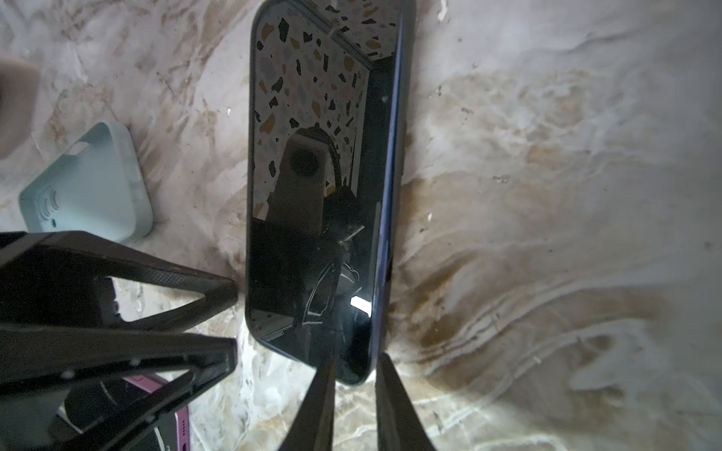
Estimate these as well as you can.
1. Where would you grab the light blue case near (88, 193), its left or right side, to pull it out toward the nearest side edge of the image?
left
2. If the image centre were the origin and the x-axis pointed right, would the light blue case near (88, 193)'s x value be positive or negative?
negative
